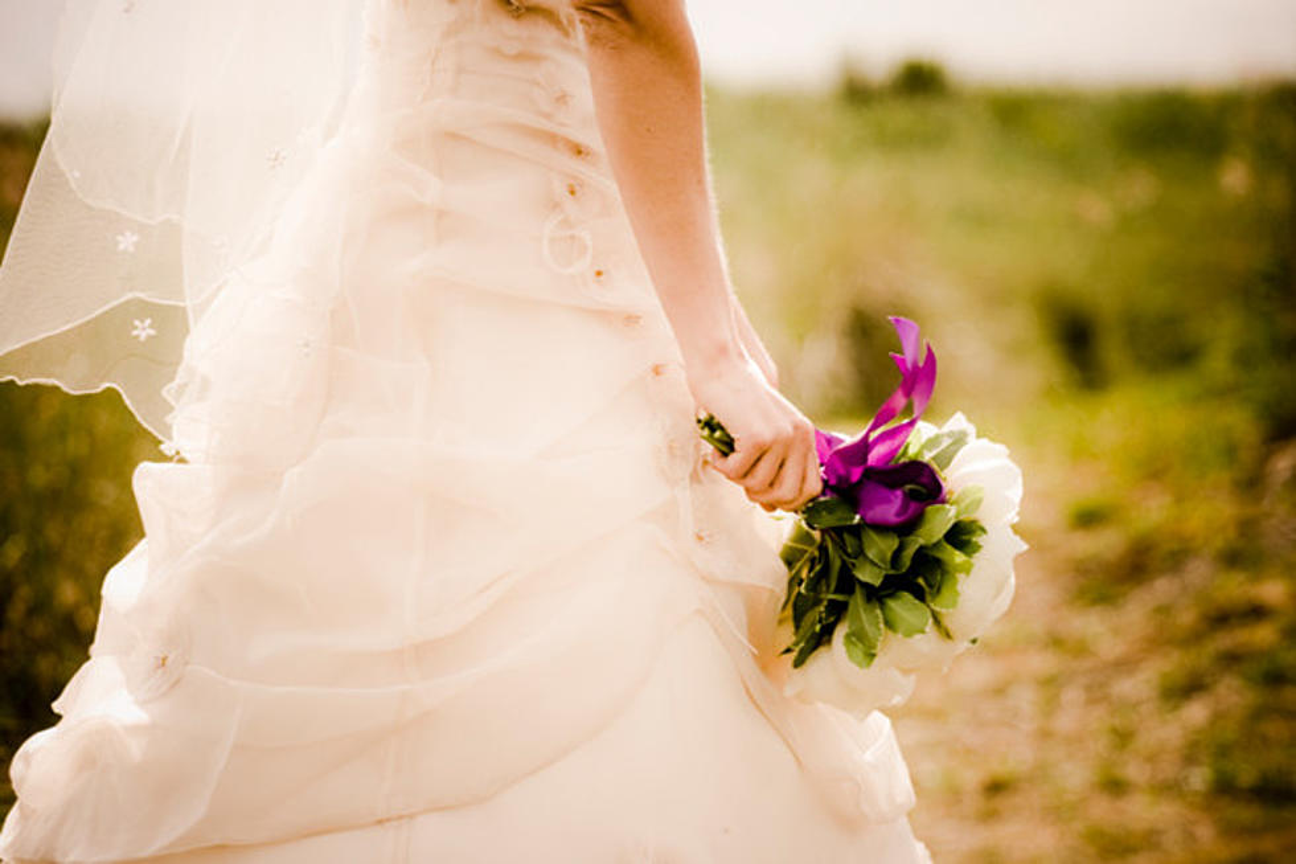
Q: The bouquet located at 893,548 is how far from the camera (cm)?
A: Around 92.7 cm
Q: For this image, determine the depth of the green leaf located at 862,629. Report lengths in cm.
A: Around 92.3 cm
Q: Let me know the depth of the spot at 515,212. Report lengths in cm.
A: Around 95.2 cm
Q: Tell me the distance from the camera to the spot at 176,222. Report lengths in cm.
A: Around 101.7 cm
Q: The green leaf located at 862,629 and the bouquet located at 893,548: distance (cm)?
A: Around 5.3 cm
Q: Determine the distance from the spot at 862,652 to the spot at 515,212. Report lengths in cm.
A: Around 34.6 cm
